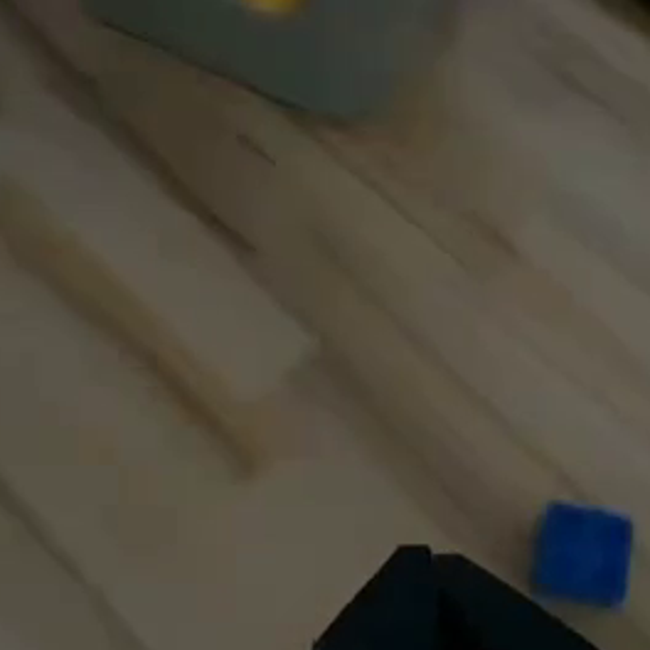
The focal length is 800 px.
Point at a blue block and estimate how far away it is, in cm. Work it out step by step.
Position in the image: (582, 552)
Opposite edges: (532, 549), (632, 558)
Apparent span = √((632 − 532)² + (558 − 549)²) = 100 px
Real span ≈ 3.6 cm
Depth = focal length × real span ÷ apparent span = 800 × 3.6 ÷ 100 = 28.8 cm
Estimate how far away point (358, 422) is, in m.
0.333
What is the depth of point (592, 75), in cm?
39.5
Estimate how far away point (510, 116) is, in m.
0.387
